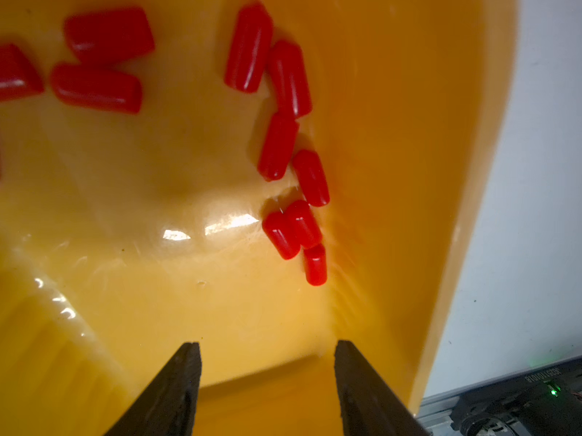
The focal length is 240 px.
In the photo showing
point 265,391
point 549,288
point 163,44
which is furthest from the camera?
point 549,288

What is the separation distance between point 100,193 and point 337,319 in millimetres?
139

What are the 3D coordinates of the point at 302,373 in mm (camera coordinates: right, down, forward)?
(7, 106, 180)

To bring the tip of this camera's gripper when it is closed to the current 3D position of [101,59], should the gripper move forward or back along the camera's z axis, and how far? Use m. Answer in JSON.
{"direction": "back", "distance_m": 0.023}

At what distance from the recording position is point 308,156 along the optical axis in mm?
106

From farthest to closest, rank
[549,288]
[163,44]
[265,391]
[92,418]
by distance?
[549,288]
[265,391]
[92,418]
[163,44]

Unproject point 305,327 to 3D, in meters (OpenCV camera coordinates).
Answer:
(0.009, 0.068, 0.164)

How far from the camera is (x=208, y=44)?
80mm

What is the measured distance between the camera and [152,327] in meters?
0.133

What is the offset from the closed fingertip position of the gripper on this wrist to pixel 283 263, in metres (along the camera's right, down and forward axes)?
(0.004, -0.026, 0.039)

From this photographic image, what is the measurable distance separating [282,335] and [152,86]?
0.484 feet

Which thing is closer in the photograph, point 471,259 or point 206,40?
point 206,40

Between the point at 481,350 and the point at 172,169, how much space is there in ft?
1.012

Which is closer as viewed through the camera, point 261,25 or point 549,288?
point 261,25

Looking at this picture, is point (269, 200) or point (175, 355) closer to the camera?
point (175, 355)

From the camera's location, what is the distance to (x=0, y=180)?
82mm

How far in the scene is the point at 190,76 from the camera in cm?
8.3

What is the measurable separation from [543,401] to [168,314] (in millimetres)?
424

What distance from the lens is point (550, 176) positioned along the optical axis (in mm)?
160

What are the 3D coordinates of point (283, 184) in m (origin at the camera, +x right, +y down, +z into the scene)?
(-0.004, -0.014, 0.112)

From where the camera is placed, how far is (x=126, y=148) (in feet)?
0.289

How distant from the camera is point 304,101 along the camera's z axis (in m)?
0.093

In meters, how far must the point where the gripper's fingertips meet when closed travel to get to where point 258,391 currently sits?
0.108

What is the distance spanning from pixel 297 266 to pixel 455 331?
0.568 ft

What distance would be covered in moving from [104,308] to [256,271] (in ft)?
0.264

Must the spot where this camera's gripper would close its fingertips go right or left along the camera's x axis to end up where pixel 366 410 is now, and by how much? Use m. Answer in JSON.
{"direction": "right", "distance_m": 0.029}

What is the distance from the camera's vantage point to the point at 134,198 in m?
0.097
